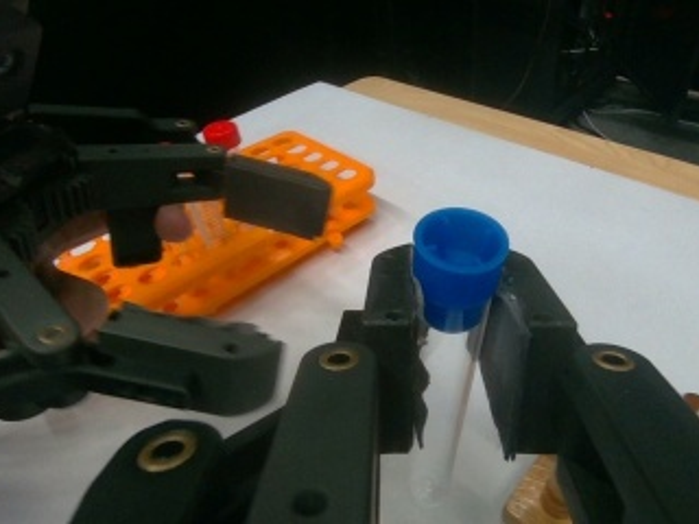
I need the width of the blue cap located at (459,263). About 13 mm.
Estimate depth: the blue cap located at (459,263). About 74 mm.
